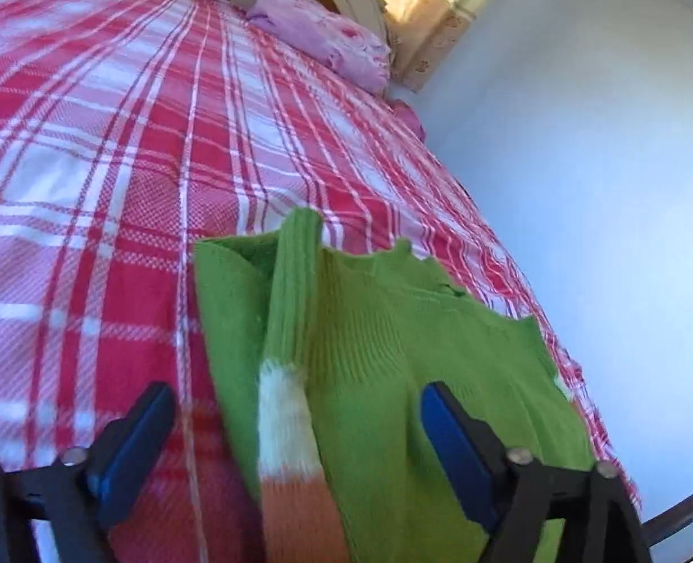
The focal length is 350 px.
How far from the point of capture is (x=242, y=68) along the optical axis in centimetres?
42.6

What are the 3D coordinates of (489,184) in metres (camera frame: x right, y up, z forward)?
(0.855, 0.564, 1.835)

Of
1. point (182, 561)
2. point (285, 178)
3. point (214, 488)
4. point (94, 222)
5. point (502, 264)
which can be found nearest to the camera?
point (182, 561)

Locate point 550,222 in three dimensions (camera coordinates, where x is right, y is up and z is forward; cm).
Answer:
(105.5, 30.4, 151.5)

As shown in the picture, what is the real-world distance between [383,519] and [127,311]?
12.8 cm

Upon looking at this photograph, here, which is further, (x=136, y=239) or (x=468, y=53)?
(x=468, y=53)

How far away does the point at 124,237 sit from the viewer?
0.440ft

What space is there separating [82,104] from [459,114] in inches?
88.15

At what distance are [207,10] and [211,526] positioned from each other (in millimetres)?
1110

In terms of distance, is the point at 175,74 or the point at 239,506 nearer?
the point at 239,506

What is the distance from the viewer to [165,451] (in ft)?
0.313

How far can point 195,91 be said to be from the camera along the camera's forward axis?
0.277 metres

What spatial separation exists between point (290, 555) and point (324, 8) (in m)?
1.544

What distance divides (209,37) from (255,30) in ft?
1.488

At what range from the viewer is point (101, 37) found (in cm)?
24.4

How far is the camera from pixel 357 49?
1.039m

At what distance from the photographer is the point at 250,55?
51.8 cm

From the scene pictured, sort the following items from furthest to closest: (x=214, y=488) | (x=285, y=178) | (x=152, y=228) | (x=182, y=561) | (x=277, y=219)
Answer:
1. (x=285, y=178)
2. (x=277, y=219)
3. (x=152, y=228)
4. (x=214, y=488)
5. (x=182, y=561)

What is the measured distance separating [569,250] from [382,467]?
1699mm

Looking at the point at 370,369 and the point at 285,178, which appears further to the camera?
the point at 285,178

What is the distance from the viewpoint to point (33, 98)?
130 millimetres

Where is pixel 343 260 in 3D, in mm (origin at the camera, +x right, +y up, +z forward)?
(-2, 13, 214)

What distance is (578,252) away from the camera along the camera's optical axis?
1370mm
